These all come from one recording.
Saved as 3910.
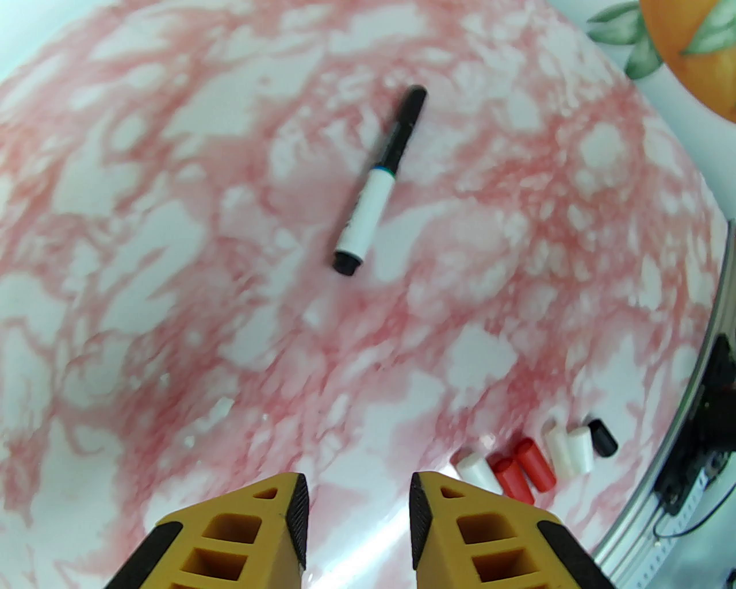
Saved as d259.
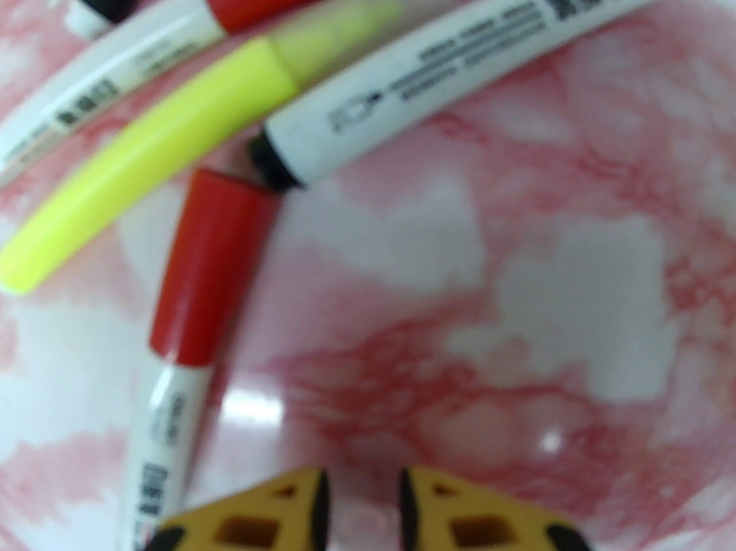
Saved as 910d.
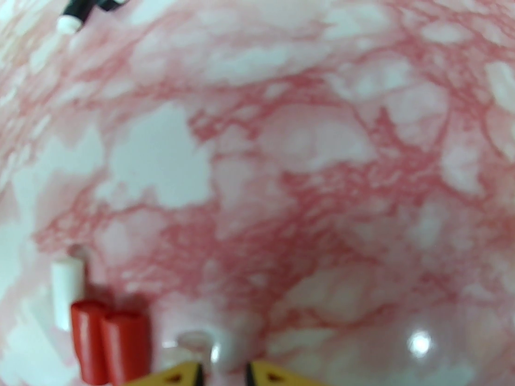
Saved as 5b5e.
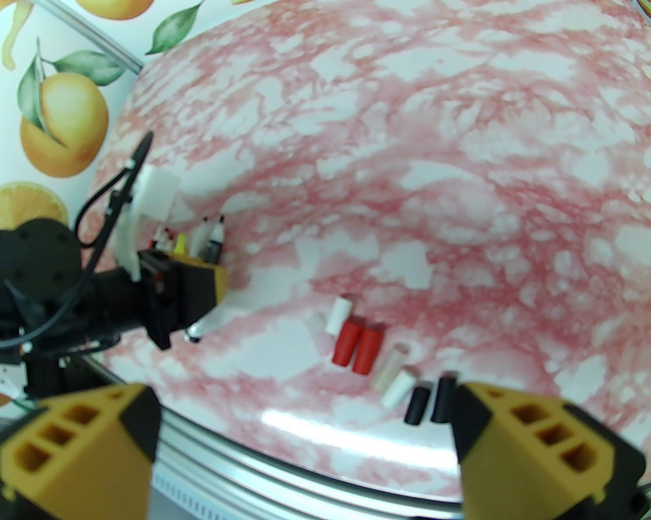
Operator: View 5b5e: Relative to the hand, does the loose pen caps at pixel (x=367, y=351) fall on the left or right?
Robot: My answer: right.
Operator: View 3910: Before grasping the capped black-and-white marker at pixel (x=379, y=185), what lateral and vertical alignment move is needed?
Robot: Adjust 2.5 centimetres right and 4.0 centimetres up.
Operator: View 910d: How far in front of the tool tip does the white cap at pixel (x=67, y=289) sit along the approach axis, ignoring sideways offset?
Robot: 3.5 centimetres ahead.
